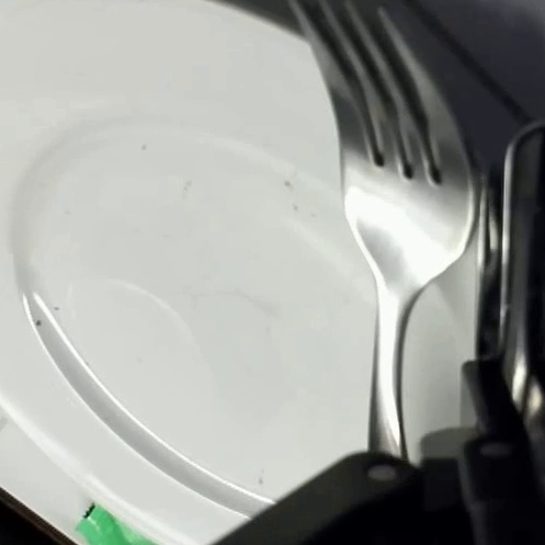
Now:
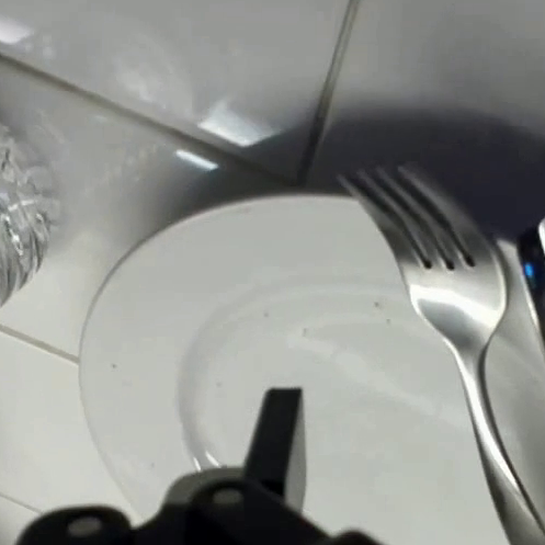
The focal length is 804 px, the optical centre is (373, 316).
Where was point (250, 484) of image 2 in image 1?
on the gripper
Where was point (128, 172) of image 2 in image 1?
out of view
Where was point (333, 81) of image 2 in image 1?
out of view
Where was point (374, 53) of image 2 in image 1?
out of view
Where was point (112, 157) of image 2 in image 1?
out of view
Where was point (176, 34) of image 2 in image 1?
out of view
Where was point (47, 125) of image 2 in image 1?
out of view
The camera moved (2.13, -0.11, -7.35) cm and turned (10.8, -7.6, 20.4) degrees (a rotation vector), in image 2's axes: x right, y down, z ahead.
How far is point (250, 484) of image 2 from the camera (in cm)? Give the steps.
Match in image 1: it moves with the camera, so can't triangulate
Depth ~ 11.9 cm
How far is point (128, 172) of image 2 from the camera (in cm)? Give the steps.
Match in image 1: out of view, so can't triangulate
Depth ~ 24.7 cm
